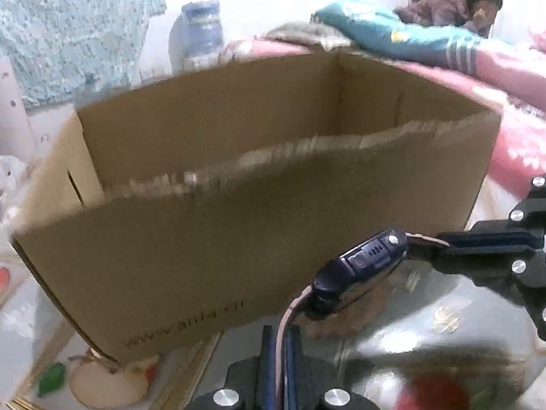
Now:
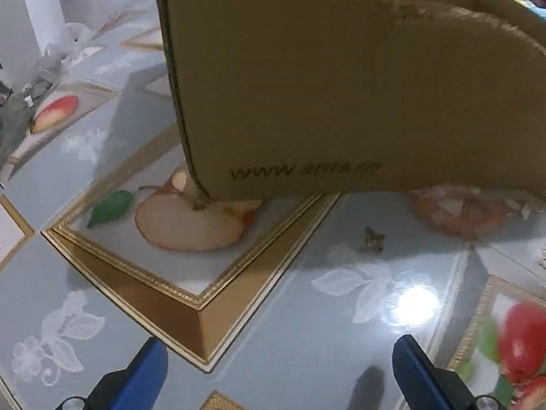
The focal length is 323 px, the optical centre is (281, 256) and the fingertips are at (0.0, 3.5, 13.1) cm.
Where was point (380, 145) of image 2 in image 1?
[230, 291]
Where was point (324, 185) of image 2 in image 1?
[204, 331]
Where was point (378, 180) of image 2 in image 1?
[249, 311]
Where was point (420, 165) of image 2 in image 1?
[279, 290]
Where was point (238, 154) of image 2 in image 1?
[124, 330]
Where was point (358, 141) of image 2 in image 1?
[209, 294]
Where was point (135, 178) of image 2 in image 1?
[64, 350]
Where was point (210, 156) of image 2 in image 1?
[104, 337]
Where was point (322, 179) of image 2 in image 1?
[199, 327]
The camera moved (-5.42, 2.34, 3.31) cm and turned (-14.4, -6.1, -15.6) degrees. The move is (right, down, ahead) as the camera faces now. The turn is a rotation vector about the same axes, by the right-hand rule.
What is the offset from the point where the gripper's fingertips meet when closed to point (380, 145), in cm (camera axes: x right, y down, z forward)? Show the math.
Same point in image 1: (230, 291)
Lens distortion: too large to triangulate
Depth ≈ 14.5 cm
Right of the camera ≈ 4.8 cm
Down from the camera ≈ -5.4 cm
From the fingertips = (right, down, depth) − fingertips = (4.8, -5.4, 14.5) − (0.0, 3.5, 13.1) = (4.8, -8.9, 1.4) cm
Between the fingers? no
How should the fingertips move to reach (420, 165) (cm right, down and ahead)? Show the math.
Same point in image 1: (279, 290)
Lens distortion: too large to triangulate
Depth ≈ 16.1 cm
Right of the camera ≈ 7.7 cm
Down from the camera ≈ -5.0 cm
From the fingertips = (right, down, depth) − fingertips = (7.7, -5.0, 16.1) − (0.0, 3.5, 13.1) = (7.7, -8.5, 3.0) cm
Between the fingers? no
